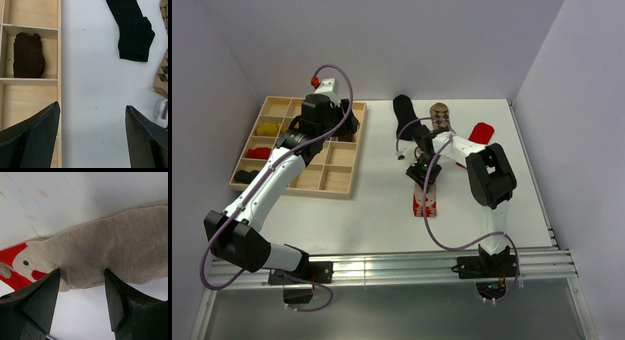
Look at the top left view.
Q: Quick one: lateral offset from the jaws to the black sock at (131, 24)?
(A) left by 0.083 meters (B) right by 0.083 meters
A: B
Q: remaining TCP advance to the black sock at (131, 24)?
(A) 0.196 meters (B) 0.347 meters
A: B
